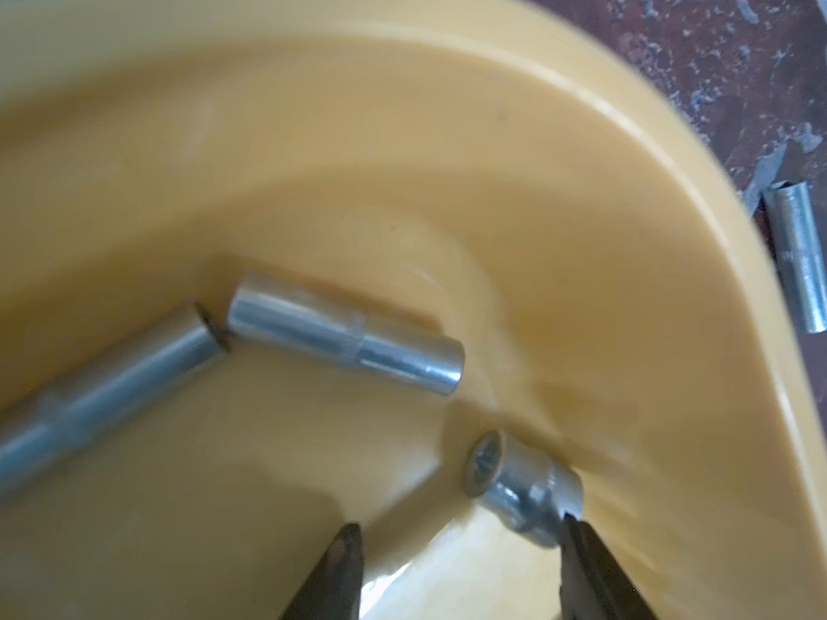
How far is the slim long socket at 56,416 displaced vertically from the end effector's aim, in the end effector frame (centimetres)?
Answer: up by 3.9
How far is the short socket at 531,487 displaced vertically from the end effector's aim, in the end effector frame (centimetres)?
Answer: up by 0.7
How far left/right must the TCP travel to sit in line with the short socket at 531,487 (centimetres)?
Answer: right by 1.4
How far past the fingertips, in the pointing direction, is the short socket at 531,487 (centimetres)? Number only.
Answer: 0.7
Does reaching the slim long socket at 56,416 mean moving the hand left or right?
Answer: left
